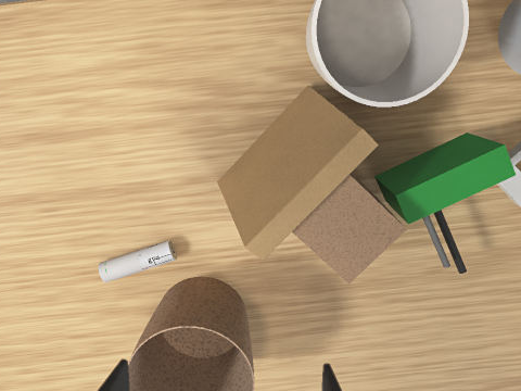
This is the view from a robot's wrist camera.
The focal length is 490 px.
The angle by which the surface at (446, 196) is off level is 0°.
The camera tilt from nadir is 15°.
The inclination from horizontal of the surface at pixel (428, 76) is 87°.
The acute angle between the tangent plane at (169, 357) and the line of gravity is 5°.
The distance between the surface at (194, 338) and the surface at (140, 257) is 9.6 cm.
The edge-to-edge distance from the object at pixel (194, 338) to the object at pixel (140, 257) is 2.3 cm.
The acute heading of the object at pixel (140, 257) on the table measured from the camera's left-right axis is 19°.
